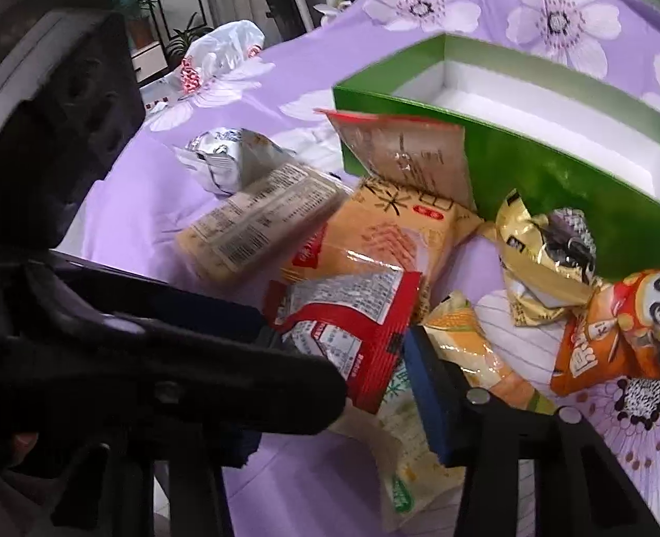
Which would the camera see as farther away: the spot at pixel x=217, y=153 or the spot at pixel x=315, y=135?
The spot at pixel x=315, y=135.
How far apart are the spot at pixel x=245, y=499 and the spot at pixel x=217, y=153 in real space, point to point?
0.190 meters.
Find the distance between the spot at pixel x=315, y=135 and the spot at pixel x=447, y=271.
0.169 meters.
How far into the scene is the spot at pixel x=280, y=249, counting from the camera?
0.180 meters.
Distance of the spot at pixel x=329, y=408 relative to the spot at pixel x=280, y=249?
0.127 meters.
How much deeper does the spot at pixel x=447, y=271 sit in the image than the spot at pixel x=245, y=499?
0.061 meters.
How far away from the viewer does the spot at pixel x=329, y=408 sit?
0.063 meters.
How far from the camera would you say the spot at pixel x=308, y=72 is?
0.360 meters.
